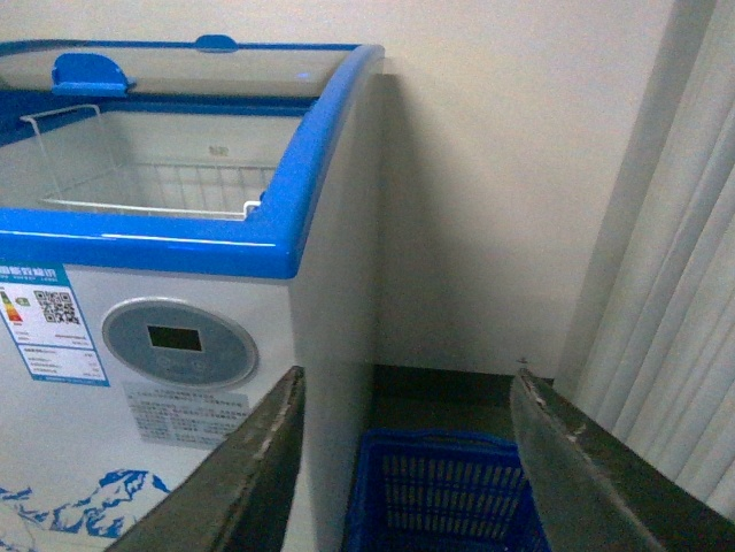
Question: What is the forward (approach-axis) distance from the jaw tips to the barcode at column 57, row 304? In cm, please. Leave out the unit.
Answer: 18.2

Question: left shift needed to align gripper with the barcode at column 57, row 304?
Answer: Yep

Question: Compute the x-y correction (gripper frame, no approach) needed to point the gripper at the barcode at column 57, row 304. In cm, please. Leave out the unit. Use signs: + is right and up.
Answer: (-21.9, -9.8)

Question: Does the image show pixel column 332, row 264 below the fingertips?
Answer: Nope

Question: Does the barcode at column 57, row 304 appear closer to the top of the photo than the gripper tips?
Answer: Yep

